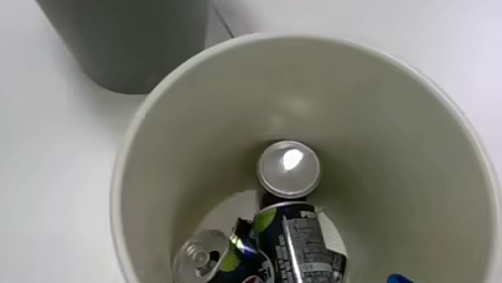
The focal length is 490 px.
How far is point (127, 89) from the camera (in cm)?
54.0
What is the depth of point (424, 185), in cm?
32.6
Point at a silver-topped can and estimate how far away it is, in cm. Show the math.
Position in the image: (286, 169)
Edges: (257, 170), (320, 170)
Size in pixels = 320 - 257 = 63 px
Actual size ~ 5.0 cm
Depth = focal length * actual size / size in pixels = 490 * 5.0 / 63 = 38.9 cm
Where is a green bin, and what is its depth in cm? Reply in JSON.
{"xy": [156, 128], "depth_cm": 30.9}
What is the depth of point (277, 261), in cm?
37.0
